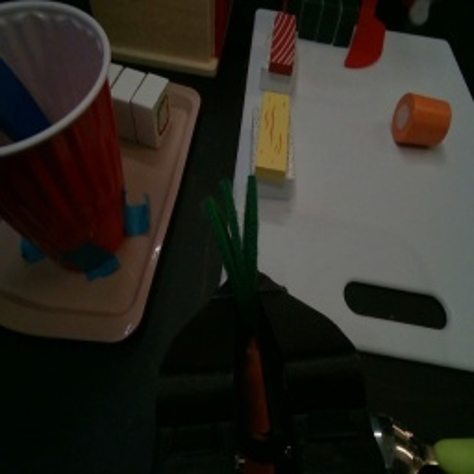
Looking at the yellow block near (x=273, y=150) and the red striped block near (x=284, y=41), what sits nearer the lens is the yellow block.
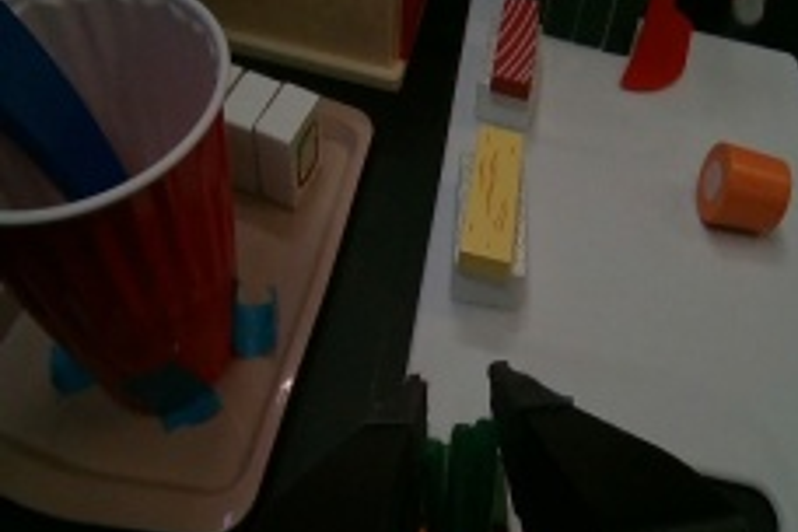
Looking at the red striped block near (x=519, y=33) and the wooden tray near (x=82, y=460), what sits nearer the lens is the wooden tray.
